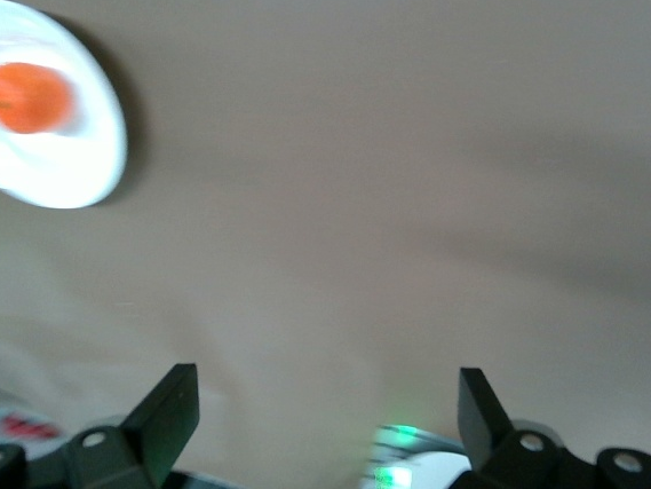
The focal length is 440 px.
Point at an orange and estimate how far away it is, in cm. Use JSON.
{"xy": [31, 94], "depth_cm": 44.3}
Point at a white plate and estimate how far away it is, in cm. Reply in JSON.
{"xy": [69, 167], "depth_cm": 52.2}
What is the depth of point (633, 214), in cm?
42.9
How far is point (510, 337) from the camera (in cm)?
51.7
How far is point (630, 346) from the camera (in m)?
0.490
